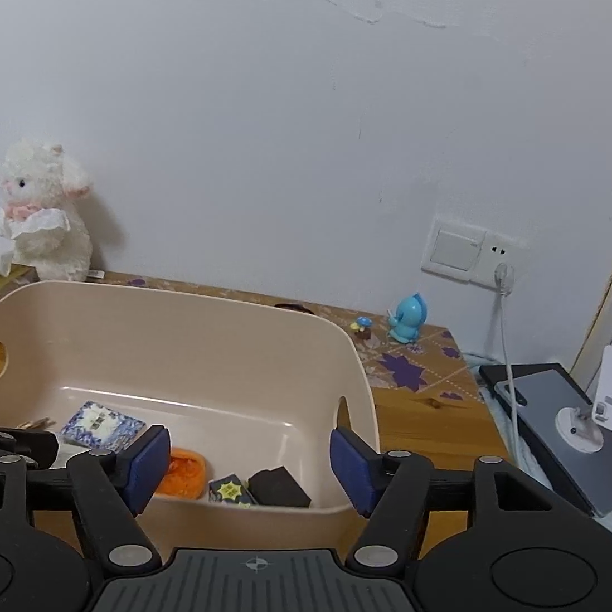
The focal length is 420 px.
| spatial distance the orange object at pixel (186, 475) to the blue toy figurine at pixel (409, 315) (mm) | 387 |
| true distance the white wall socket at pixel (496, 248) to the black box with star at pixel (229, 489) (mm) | 537 |
